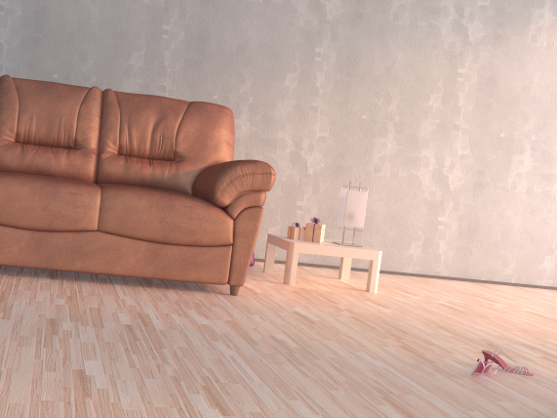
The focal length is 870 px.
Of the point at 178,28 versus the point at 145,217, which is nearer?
the point at 145,217

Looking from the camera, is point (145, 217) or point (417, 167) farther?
point (417, 167)

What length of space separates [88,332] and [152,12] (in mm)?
3276

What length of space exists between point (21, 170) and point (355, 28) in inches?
105

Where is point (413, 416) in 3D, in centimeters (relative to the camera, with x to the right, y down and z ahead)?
(35, 55, 230)

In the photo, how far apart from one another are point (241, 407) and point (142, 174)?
8.32 feet

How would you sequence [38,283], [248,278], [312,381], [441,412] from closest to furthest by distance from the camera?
[441,412], [312,381], [38,283], [248,278]

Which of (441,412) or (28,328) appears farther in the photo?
(28,328)

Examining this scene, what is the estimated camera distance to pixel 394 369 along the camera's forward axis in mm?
2876

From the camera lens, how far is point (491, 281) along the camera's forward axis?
20.9ft

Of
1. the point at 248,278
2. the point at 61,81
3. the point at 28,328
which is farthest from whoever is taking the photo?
the point at 61,81

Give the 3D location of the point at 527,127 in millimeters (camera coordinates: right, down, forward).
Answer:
(1783, -584, 6371)

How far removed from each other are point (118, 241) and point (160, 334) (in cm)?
108

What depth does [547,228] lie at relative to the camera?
647 centimetres

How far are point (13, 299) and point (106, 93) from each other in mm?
1731

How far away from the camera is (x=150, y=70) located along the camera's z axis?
5656 millimetres

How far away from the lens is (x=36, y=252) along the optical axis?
3854 mm

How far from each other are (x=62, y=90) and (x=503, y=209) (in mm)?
3351

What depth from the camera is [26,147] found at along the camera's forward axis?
4.43 meters

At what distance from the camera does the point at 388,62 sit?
6073 mm

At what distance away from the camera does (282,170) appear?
19.4 ft

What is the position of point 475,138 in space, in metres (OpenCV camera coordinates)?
(1.40, -0.50, 6.27)

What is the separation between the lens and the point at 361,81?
6032mm
